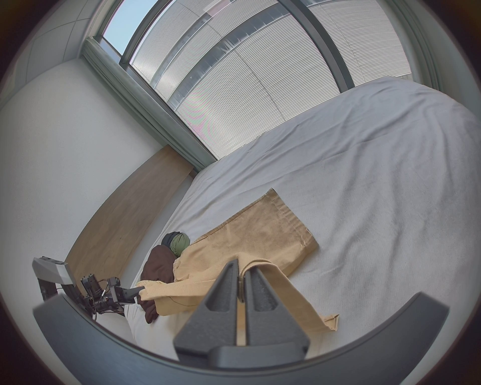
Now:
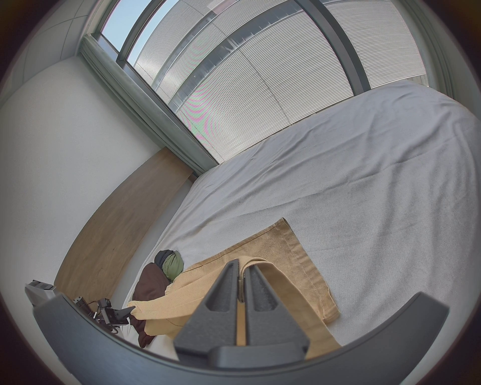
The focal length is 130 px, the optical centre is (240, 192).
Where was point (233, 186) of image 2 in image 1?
[232, 174]
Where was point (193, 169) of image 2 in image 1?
[194, 165]
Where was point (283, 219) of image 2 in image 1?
[272, 189]
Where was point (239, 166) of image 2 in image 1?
[237, 159]
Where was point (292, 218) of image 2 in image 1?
[279, 188]
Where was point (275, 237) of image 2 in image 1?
[266, 203]
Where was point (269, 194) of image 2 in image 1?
[262, 175]
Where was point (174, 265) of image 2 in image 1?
[181, 241]
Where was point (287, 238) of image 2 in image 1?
[275, 202]
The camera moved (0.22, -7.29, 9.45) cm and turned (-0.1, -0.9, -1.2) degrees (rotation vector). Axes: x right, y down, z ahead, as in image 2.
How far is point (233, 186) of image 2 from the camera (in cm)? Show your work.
Same point in image 1: (232, 174)
Lens distortion: small
Corrected for the turn = (232, 174) rotated by (0.1, 0.9, 1.2) degrees = (234, 174)
Shift in y = 174 - 186 = -12 px
Pixels from centre = 174 - 192 = -18 px
Depth = (focal length * move down - pixels from centre * move ahead) / shift = (130 * (-7.29) - (-18) * 9.45) / (-12) = (-947.7 - (-170.1)) / (-12) = -777.6 / (-12) = 64.8 cm
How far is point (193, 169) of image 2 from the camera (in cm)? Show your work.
Same point in image 1: (194, 165)
Lens distortion: small
Corrected for the turn = (194, 165) rotated by (0.1, 0.9, 1.2) degrees = (197, 164)
Shift in y = 164 - 169 = -5 px, too small to triangulate
Estimated depth ~ 129.3 cm
